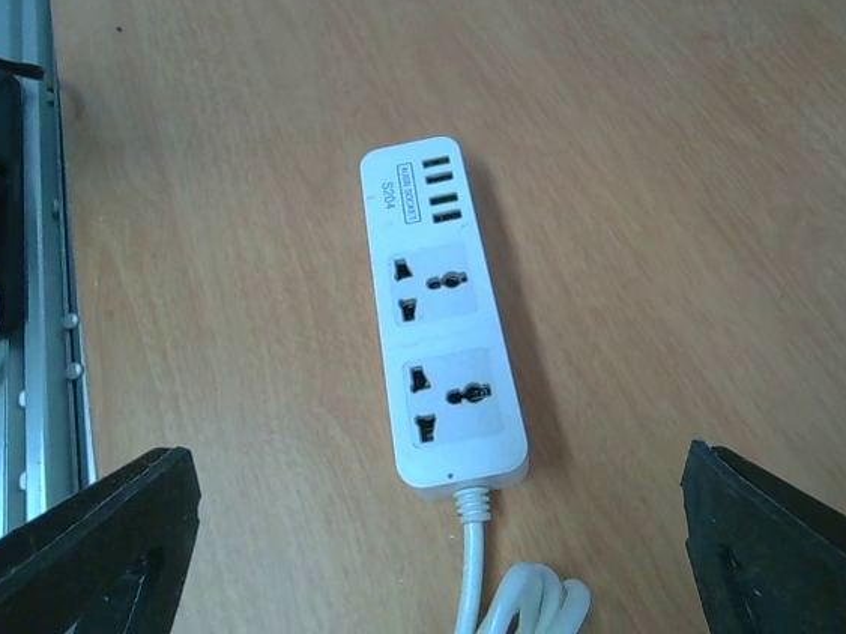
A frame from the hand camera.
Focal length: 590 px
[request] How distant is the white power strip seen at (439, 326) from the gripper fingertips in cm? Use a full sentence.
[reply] The white power strip lies roughly 14.4 cm from the fingertips.
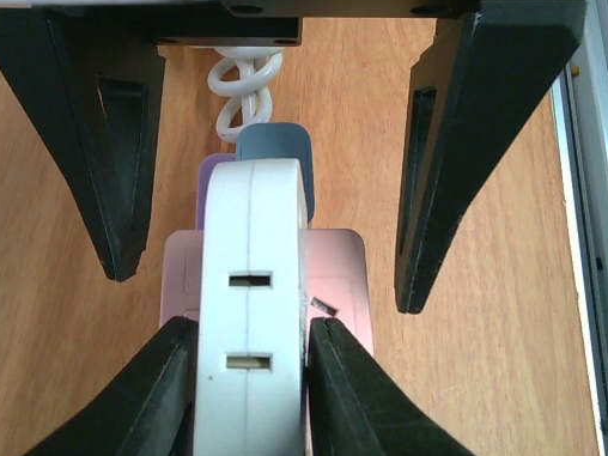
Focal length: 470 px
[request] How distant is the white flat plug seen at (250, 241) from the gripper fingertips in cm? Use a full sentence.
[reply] The white flat plug seen at (250, 241) lies roughly 2.7 cm from the fingertips.
